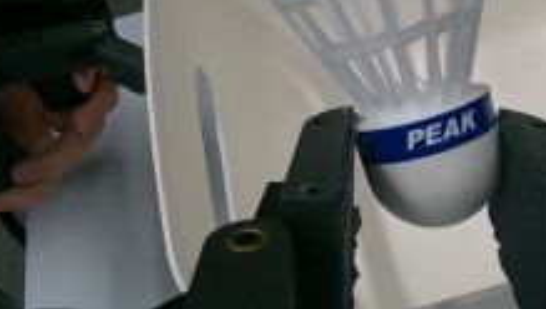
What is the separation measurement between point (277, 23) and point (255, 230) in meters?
0.235

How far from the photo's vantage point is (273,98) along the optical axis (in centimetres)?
30.8

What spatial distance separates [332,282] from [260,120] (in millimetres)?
219

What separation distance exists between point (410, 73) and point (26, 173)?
25.0 centimetres

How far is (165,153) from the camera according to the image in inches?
7.16

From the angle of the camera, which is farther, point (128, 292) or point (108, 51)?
point (128, 292)

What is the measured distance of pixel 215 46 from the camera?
253 mm

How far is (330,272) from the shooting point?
2.97 inches

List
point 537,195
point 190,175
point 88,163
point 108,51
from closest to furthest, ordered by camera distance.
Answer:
point 537,195
point 190,175
point 108,51
point 88,163

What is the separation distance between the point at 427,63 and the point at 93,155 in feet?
1.027

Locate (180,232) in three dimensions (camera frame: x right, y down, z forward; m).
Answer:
(-0.026, 0.022, 0.166)

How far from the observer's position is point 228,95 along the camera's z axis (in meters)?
0.260

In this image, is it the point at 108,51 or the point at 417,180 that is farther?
the point at 108,51

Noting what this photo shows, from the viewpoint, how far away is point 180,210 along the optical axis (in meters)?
0.173

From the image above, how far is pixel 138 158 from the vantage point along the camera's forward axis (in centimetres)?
35.7

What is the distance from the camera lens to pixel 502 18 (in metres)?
0.314

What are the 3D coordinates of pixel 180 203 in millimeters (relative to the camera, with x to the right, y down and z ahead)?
(-27, 15, 175)

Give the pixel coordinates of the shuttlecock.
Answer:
(392,1)
